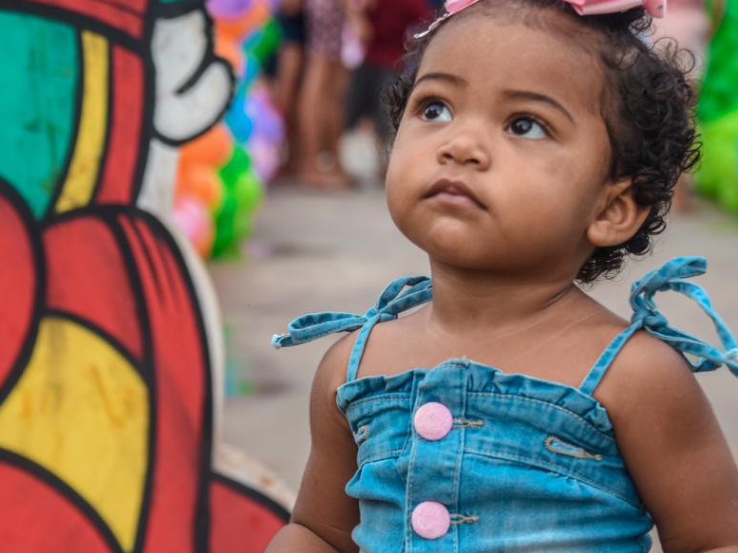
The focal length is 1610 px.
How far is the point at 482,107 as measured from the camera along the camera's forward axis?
5.16 ft

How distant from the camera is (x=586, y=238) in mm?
1630

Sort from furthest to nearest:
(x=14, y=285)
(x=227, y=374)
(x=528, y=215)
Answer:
(x=227, y=374) > (x=14, y=285) > (x=528, y=215)

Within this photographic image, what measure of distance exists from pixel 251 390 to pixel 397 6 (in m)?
6.23

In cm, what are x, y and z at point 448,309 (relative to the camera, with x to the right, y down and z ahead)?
(8, 3, 167)

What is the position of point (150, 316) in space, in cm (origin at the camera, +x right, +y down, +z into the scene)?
(-35, 6, 257)

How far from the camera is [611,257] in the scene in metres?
1.74

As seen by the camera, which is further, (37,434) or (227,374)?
(227,374)

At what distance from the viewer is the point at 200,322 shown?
259 centimetres

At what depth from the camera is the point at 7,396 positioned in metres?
2.52

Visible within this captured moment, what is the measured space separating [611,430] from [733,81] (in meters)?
8.03

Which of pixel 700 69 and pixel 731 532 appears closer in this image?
pixel 731 532

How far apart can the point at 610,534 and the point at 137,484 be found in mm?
1168

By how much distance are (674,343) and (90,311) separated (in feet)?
3.95

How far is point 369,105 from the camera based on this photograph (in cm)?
1170

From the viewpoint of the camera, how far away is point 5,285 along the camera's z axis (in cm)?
250

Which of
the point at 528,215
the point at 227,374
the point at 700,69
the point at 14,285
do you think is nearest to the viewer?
the point at 528,215

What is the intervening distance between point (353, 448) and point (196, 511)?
917 millimetres

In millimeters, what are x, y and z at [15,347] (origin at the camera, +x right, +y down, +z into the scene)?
(-550, 111, 2513)

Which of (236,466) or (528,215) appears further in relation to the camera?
(236,466)

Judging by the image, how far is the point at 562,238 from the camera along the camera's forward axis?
1.58m

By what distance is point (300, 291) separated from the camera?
660cm

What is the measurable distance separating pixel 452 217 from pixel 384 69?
9.86m
